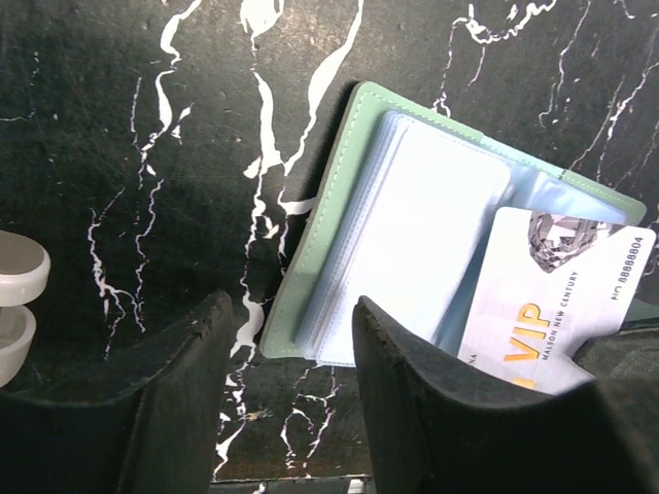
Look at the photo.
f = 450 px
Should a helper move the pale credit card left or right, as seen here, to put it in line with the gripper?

left

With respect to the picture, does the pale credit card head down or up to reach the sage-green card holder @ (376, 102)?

up

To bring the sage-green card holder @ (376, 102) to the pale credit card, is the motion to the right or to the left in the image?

right

